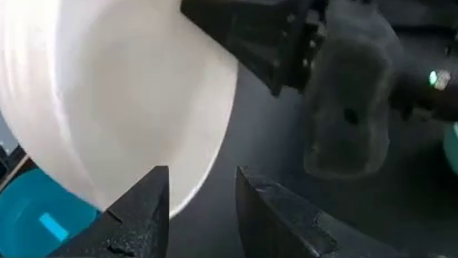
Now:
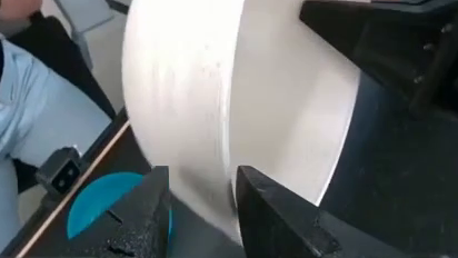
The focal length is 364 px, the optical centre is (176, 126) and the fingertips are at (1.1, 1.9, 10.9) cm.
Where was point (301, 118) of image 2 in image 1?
[193, 109]
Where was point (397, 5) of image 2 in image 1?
out of view
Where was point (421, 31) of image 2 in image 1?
[275, 21]
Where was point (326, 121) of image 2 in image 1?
[212, 110]
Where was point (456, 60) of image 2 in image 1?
[298, 45]
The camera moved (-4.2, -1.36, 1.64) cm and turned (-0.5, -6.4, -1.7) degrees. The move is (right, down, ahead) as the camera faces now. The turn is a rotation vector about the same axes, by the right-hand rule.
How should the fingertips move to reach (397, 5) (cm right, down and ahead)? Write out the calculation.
Same point in image 1: out of view, so can't triangulate
Estimated depth: about 17.2 cm
Right of the camera: about 10.6 cm
Down from the camera: about -5.8 cm
Offset = (right, down, depth) - fingertips = (10.6, -5.8, 17.2) - (1.1, 1.9, 10.9) = (9.5, -7.7, 6.3) cm
Would closing now pinch that exact spot? no
